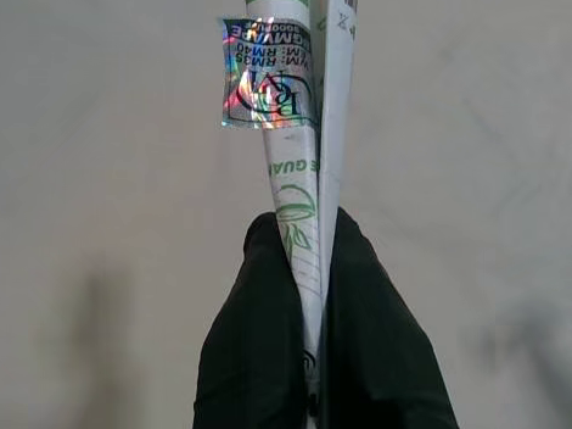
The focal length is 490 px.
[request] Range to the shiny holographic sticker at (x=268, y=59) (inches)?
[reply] approximately 3.5 in
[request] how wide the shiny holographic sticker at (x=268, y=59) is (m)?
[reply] approximately 0.016 m
